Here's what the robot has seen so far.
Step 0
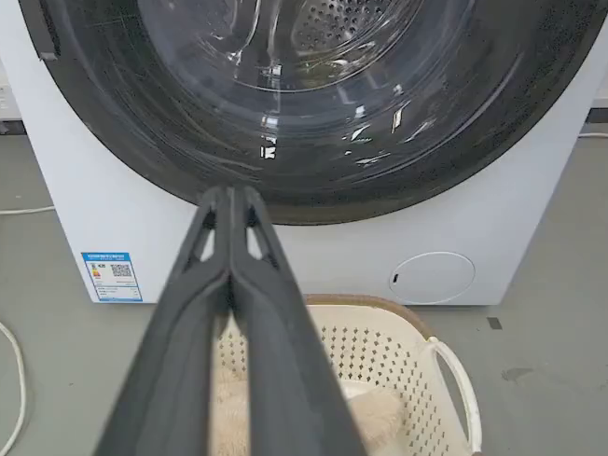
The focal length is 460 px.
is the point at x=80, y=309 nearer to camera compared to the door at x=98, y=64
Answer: no
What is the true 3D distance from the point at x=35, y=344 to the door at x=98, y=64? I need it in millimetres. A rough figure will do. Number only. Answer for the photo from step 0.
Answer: 470
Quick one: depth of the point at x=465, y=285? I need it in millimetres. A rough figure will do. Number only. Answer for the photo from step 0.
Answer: 681
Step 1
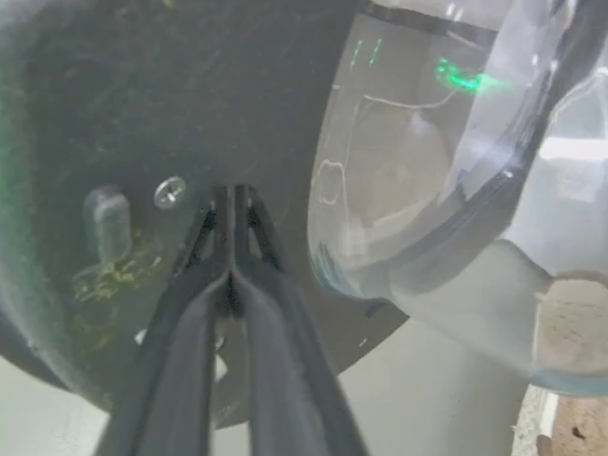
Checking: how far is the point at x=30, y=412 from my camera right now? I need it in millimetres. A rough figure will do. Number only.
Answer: 576
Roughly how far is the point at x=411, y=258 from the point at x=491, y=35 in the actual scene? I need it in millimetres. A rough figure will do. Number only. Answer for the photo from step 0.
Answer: 313
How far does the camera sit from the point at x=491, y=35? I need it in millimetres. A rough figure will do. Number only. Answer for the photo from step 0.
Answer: 405
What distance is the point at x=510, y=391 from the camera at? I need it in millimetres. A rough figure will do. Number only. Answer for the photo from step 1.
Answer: 593
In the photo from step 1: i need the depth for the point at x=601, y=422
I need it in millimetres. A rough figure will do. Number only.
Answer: 467
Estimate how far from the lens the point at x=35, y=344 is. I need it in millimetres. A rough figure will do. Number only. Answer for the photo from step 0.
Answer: 657
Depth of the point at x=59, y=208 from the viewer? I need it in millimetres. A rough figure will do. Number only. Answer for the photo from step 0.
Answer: 544
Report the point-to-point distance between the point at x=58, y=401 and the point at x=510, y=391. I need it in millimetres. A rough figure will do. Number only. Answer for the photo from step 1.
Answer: 563
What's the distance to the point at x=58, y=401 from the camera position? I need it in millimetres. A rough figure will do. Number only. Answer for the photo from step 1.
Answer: 584
